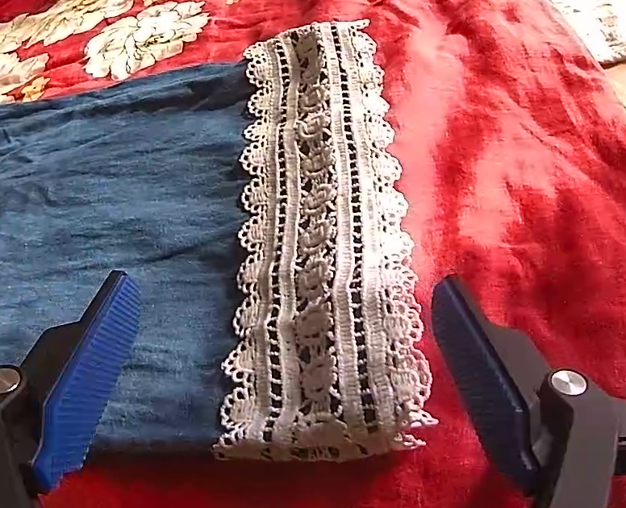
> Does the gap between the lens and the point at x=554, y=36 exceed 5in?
yes
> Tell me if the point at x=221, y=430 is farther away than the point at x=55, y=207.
no
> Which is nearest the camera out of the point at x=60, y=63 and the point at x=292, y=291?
the point at x=292, y=291
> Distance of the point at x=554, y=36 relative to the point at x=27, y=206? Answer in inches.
12in
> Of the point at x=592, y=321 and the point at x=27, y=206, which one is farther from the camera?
the point at x=27, y=206
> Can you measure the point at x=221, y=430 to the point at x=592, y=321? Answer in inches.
5in
